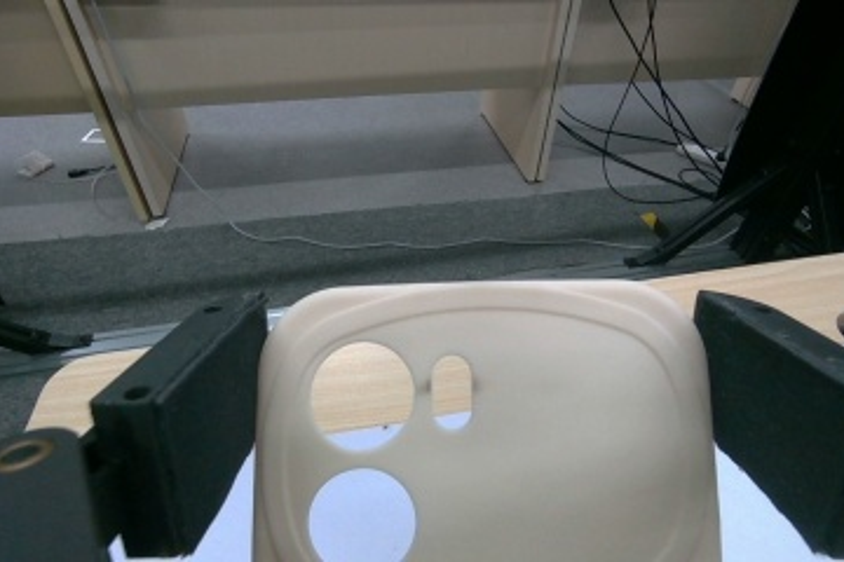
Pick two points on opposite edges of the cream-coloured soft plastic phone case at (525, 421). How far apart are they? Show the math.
Real size ≈ 7.8 cm
Opposite edges: (259, 421), (709, 421)
Size in the image = 709 - 259 = 450 px
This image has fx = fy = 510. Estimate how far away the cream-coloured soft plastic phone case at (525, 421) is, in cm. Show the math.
Distance = focal length · real size / size in the image = 510 · 7.8 / 450 = 8.8 cm
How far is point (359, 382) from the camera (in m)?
0.315
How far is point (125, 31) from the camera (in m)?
1.213
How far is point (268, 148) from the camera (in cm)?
185.2
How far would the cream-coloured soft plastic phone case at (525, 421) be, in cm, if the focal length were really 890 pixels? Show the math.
Distance = focal length · real size / size in the image = 890 · 7.8 / 450 = 15.4 cm
